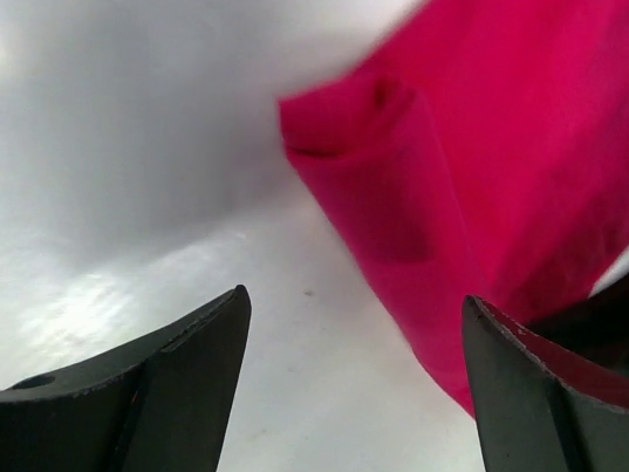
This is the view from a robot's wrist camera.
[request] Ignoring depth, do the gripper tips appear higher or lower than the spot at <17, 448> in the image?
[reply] higher
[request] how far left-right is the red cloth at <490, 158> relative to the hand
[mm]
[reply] 62 millimeters right
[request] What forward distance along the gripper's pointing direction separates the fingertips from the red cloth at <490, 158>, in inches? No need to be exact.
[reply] 4 inches
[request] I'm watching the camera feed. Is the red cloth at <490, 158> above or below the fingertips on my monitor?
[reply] above
